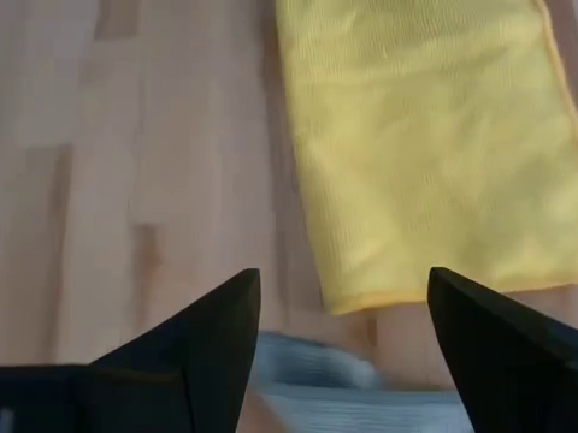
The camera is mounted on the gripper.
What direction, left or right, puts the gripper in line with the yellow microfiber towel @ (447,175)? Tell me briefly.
Right, I think.
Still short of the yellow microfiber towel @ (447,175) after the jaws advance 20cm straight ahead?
No
